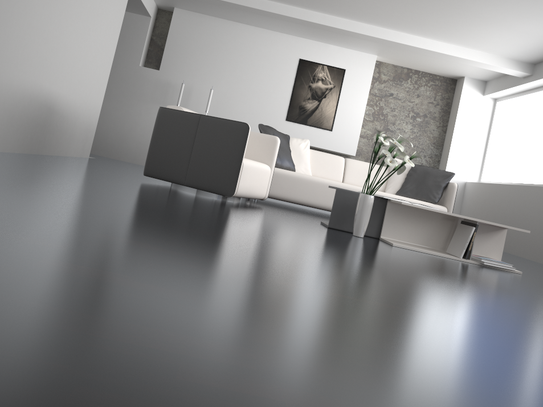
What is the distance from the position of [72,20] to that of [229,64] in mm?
3308

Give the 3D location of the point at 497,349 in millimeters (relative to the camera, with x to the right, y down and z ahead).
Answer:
(557, 357, 1298)

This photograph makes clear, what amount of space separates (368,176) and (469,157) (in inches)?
193

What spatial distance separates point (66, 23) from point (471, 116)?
6.12m

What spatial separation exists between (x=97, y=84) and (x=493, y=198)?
5.44 metres

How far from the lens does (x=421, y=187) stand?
5714 mm

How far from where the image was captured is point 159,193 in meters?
3.49

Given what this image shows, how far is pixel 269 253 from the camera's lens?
197cm

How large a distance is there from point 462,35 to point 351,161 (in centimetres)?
210

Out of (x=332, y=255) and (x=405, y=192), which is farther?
(x=405, y=192)

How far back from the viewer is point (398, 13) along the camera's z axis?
577 centimetres

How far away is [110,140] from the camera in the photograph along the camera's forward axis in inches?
298

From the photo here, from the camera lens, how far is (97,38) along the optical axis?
535cm

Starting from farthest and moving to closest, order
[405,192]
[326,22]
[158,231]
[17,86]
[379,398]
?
[326,22], [405,192], [17,86], [158,231], [379,398]

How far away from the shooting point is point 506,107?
7.90 meters

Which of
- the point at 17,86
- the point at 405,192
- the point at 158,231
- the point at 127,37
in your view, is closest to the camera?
the point at 158,231

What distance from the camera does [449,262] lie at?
3347mm

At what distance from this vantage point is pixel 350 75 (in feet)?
25.3

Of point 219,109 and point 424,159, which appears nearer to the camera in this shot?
point 219,109

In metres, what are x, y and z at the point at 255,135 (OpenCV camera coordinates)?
(-0.15, -0.64, 4.69)

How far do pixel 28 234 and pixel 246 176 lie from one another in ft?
9.28

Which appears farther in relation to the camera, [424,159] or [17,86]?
[424,159]

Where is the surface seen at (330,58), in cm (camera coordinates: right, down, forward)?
(93, -227, 768)
